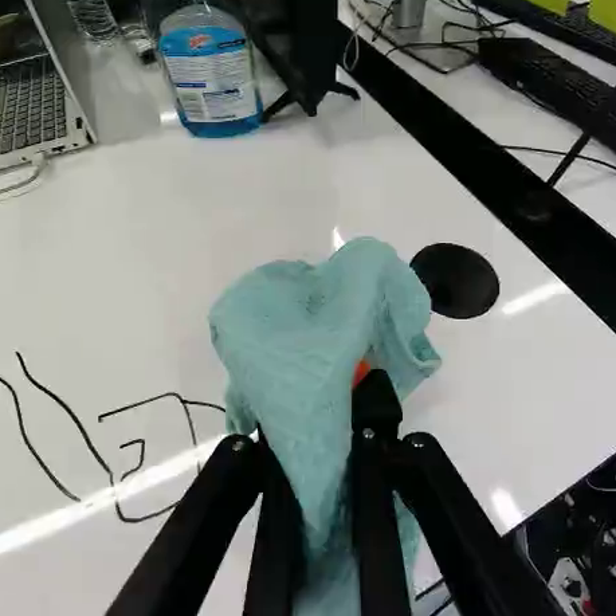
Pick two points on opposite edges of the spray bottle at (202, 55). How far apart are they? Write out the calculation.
True span ≈ 9.8 cm
Endpoints: (167, 66), (249, 42)
Span in pixels = √((249 − 167)² + (66 − 42)²) = 85 px
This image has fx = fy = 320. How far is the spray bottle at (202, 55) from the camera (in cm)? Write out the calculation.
Distance from the camera = focal length × true span / span in pixels = 320 × 9.8 / 85 = 36.9 cm
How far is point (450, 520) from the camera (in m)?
0.096
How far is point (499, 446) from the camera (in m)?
0.243
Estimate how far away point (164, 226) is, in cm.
35.2
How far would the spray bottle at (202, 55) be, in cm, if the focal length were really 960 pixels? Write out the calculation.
Distance from the camera = focal length × true span / span in pixels = 960 × 9.8 / 85 = 110.7 cm
